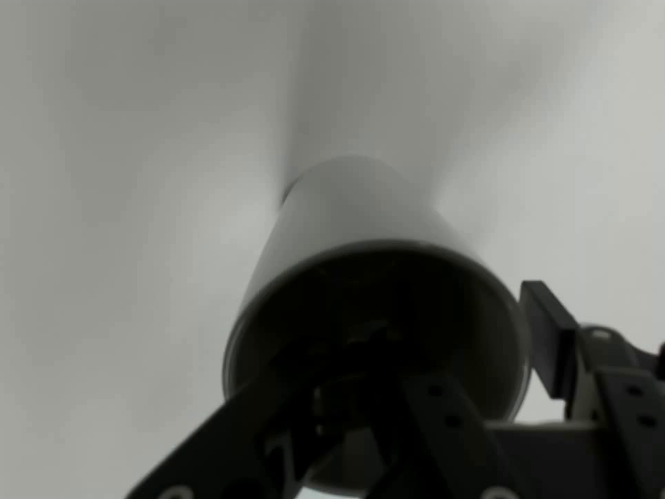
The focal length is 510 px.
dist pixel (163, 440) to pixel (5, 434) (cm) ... 8.4
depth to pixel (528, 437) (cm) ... 9.0
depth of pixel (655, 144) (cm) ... 24.1
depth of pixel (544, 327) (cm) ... 14.1
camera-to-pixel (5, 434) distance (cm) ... 30.0
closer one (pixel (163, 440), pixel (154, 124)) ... pixel (154, 124)
